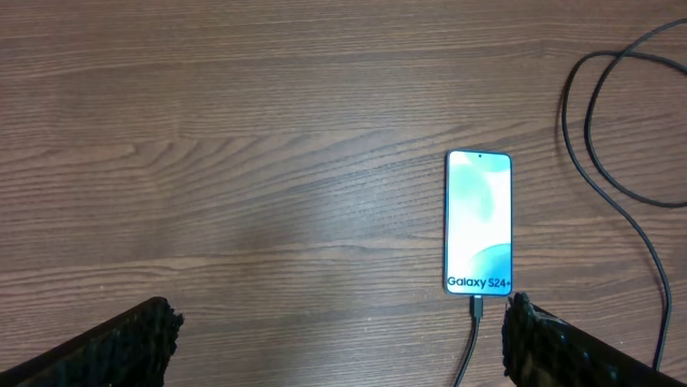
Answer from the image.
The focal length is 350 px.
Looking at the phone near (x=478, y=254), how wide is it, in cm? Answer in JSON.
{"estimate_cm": 7.5}
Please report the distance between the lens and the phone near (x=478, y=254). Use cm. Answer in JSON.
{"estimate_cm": 37.8}
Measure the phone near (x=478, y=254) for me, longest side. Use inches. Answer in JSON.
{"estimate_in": 6.2}
